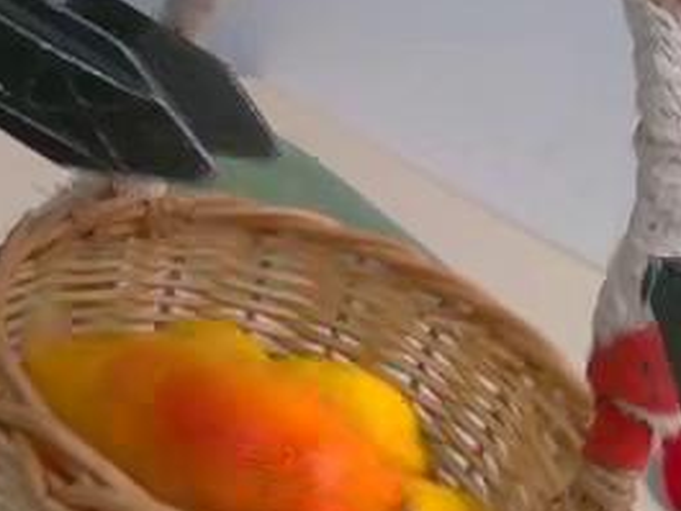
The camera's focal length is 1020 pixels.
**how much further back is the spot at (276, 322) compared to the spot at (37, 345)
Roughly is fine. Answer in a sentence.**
It's 9 cm deeper.

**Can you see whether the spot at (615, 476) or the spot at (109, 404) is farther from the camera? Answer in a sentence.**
The spot at (109, 404) lies farther out.

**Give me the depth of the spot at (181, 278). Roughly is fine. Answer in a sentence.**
I'd estimate 35 cm.

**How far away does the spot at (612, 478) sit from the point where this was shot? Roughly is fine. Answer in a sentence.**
The spot at (612, 478) sits about 21 cm away.

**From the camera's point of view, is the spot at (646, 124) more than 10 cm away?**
Yes.

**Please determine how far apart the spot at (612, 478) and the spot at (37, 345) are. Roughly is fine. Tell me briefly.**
Looks like 16 cm.

